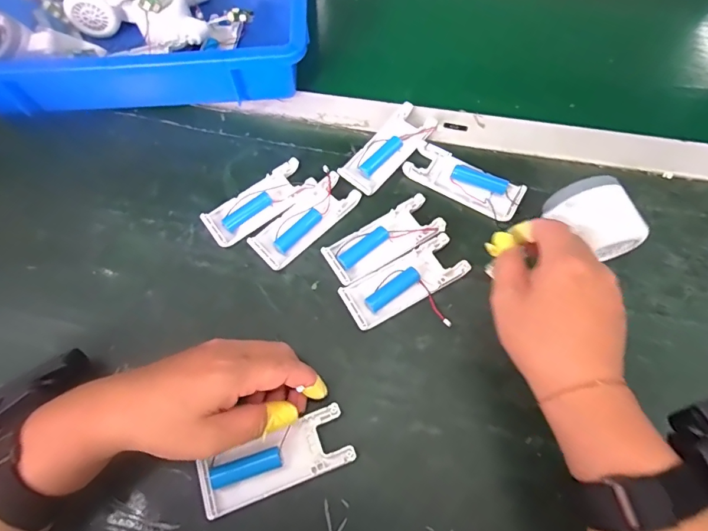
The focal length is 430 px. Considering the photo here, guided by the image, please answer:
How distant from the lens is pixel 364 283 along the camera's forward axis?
1.214 ft

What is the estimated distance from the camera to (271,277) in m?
0.375

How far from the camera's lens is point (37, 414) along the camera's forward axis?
27.1 centimetres

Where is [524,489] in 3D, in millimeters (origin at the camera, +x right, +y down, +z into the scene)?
(114, 150, 319)

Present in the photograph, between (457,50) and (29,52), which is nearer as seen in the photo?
(29,52)

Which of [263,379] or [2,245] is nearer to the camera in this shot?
[263,379]

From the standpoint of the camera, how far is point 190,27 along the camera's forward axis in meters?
0.420

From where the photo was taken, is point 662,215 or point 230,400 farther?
point 662,215

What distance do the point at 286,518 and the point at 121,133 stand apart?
0.374m

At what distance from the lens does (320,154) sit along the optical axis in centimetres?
42.2

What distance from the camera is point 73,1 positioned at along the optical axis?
0.433m

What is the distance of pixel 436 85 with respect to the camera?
813 mm

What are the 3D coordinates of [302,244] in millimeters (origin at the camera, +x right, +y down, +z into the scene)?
(-47, -19, 385)

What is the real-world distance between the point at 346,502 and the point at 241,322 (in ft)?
0.501

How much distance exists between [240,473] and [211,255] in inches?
6.96

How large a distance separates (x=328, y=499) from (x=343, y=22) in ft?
2.174

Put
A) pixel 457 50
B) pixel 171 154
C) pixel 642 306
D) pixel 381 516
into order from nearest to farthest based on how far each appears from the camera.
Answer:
1. pixel 381 516
2. pixel 642 306
3. pixel 171 154
4. pixel 457 50

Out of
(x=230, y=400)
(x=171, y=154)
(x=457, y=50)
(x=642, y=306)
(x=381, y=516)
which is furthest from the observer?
(x=457, y=50)

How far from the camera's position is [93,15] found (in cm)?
44.1

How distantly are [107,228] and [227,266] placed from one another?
0.123 m

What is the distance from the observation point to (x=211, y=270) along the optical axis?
1.243 feet

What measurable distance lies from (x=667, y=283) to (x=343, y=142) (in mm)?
301

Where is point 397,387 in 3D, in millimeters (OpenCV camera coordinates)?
(31, 92, 345)
